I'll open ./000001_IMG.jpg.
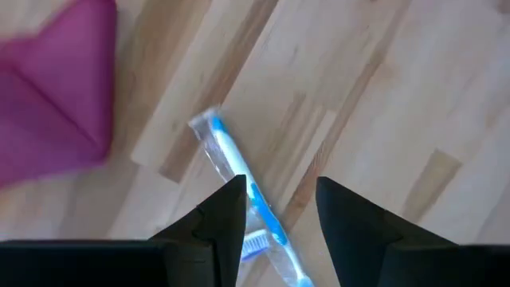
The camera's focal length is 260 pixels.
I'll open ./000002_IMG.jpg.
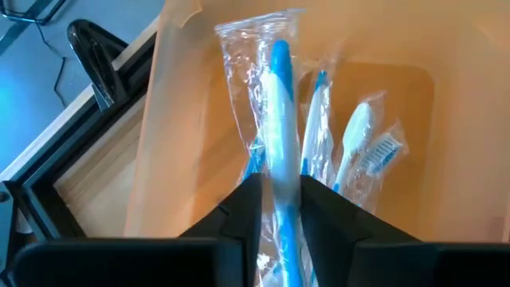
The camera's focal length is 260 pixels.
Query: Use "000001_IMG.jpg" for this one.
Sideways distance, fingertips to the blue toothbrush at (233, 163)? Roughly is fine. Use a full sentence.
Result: The lateral offset of the blue toothbrush at (233, 163) from the gripper fingertips is 3 cm to the left.
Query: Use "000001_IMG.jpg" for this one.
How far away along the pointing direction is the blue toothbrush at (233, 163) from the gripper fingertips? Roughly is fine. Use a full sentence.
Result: The approach depth from the fingertips to the blue toothbrush at (233, 163) is about 10 cm.
